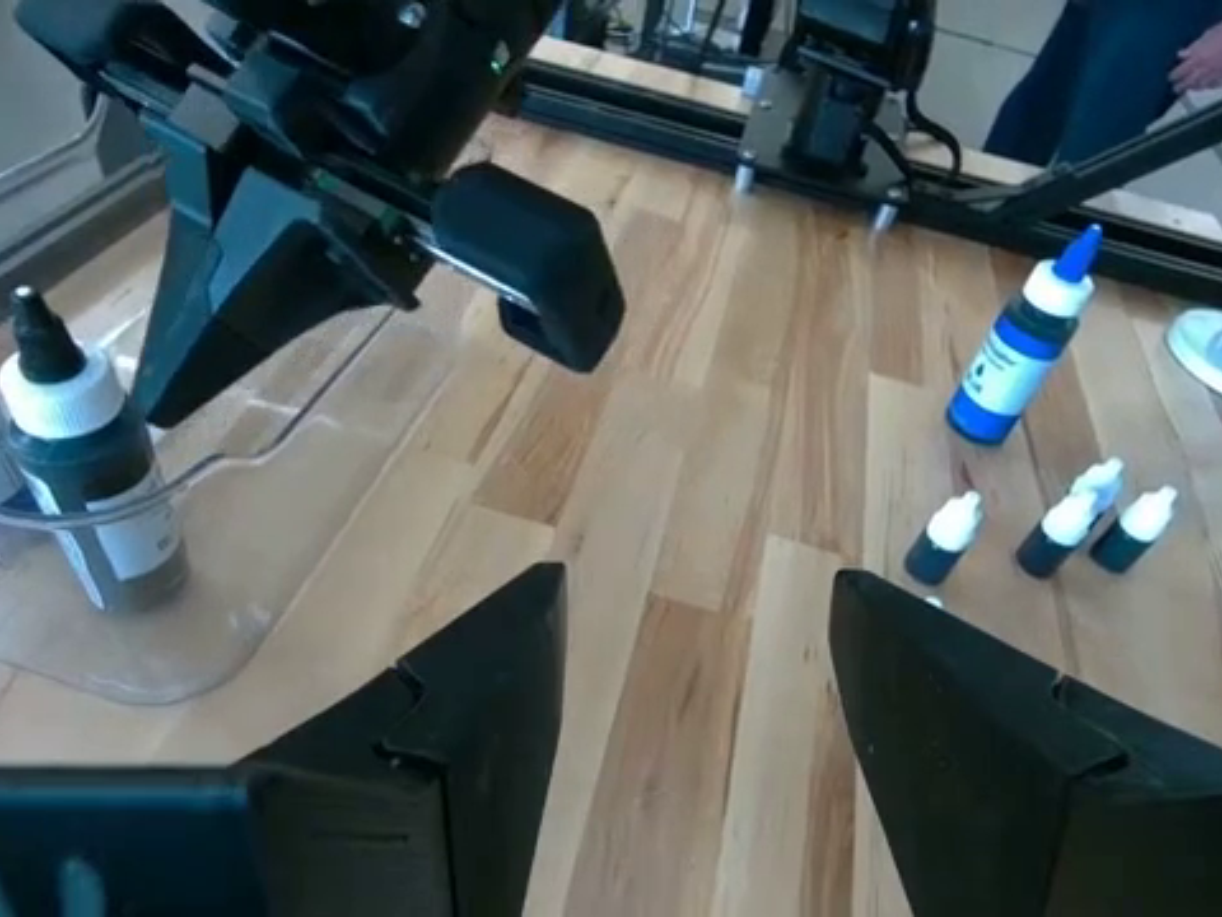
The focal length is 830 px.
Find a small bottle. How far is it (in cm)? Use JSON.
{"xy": [953, 523], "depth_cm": 34.2}
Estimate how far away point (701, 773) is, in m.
0.283
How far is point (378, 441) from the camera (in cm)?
36.7
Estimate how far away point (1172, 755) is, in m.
0.061
